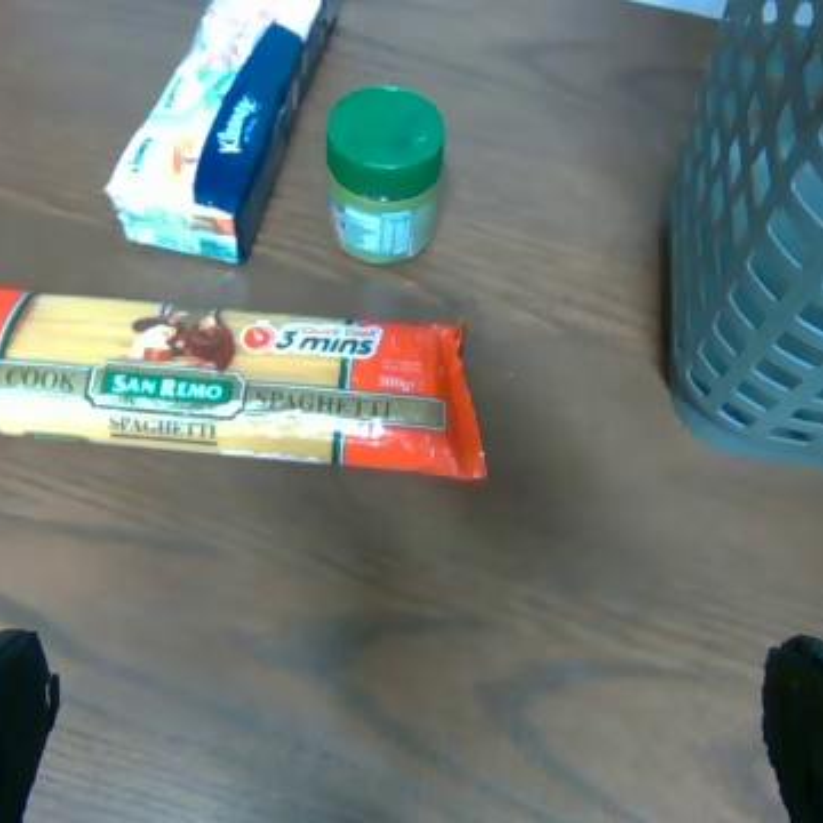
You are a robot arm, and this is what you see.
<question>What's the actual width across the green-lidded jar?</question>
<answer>6.1 cm</answer>
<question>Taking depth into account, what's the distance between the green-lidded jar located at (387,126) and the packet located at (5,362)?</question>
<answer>23.6 cm</answer>
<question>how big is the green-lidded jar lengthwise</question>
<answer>9.7 cm</answer>
